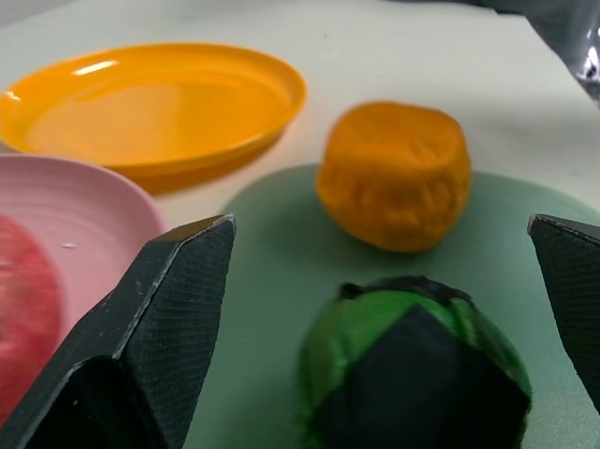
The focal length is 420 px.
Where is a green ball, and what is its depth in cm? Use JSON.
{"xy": [413, 363], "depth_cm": 9.5}
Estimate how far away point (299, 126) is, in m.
0.30
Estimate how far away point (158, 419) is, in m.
0.06
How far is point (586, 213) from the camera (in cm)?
22.7
